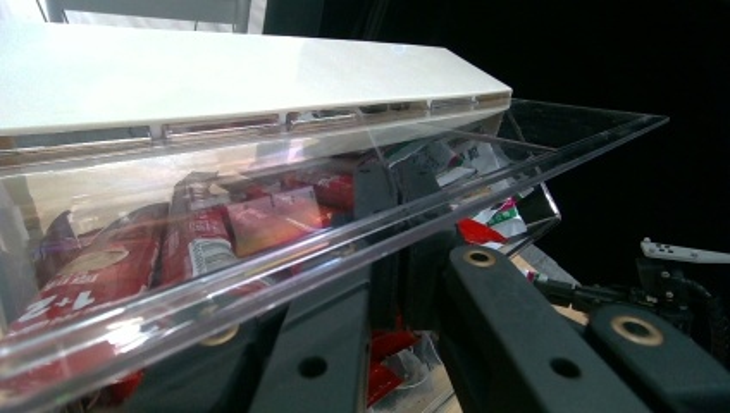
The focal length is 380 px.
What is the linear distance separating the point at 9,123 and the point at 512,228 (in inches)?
8.95

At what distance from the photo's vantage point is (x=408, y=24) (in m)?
1.234

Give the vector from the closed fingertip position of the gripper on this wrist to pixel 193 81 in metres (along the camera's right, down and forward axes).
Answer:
(-0.072, -0.047, 0.023)

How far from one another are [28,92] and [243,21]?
198.5 centimetres

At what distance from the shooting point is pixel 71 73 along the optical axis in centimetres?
11.6

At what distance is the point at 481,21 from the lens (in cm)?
106.8

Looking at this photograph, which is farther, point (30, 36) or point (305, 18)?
point (305, 18)

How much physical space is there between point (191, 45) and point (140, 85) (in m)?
0.041

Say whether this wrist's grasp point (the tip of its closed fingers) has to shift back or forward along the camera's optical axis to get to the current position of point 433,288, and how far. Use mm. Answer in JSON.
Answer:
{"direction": "back", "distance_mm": 31}

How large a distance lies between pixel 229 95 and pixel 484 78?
0.595ft

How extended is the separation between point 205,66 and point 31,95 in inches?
2.25

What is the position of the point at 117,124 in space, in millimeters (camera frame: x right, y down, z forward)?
(-66, -22, 99)

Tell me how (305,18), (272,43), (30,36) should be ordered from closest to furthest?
(30,36), (272,43), (305,18)

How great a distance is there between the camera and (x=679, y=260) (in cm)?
37.3

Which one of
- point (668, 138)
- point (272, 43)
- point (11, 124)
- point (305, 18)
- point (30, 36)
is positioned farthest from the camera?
point (305, 18)

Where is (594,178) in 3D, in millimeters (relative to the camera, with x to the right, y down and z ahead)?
(603, -76, 976)

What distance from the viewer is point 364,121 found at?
0.177 meters

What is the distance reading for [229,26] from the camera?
1799 millimetres

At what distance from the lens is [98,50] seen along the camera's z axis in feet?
0.426

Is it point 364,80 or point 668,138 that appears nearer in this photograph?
point 364,80

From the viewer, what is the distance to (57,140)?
97 millimetres

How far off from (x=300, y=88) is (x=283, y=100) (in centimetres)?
1.5

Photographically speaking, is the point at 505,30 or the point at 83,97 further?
the point at 505,30

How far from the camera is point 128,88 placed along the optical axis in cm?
12.0

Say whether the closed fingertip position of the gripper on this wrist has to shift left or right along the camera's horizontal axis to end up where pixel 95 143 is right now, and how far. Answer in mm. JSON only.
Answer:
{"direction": "left", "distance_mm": 80}

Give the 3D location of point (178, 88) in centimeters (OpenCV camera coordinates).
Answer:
(-6.4, -4.1, 12.8)

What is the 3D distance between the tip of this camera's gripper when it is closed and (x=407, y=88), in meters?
0.106
